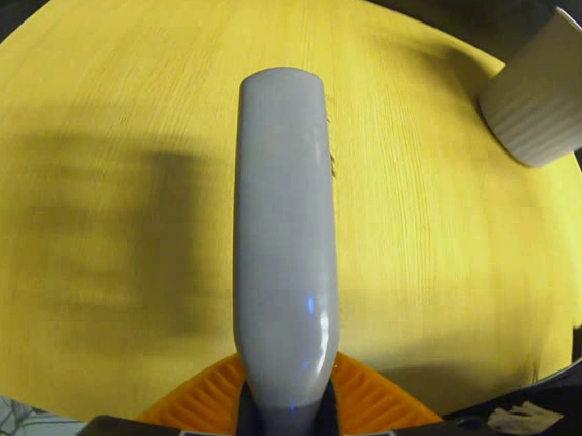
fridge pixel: can't see any fridge
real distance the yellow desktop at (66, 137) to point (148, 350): 223 mm
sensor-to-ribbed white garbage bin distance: 302 mm
